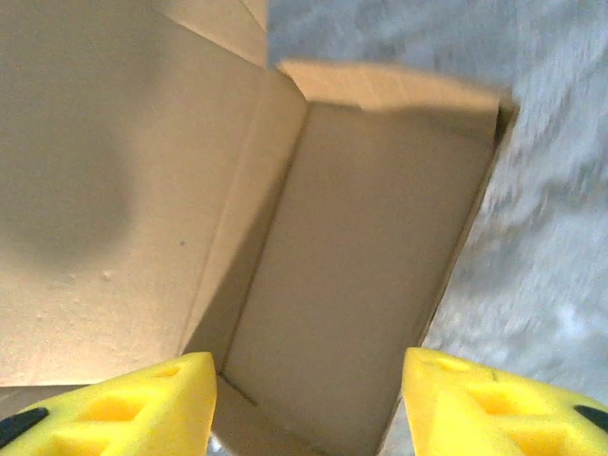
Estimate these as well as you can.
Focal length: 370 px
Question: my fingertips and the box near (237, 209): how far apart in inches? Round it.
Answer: 9

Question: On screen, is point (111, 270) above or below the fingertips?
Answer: above

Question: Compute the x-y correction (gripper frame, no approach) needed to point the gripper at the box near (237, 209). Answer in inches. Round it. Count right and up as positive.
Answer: -2, -2

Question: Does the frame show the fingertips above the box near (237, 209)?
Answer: no

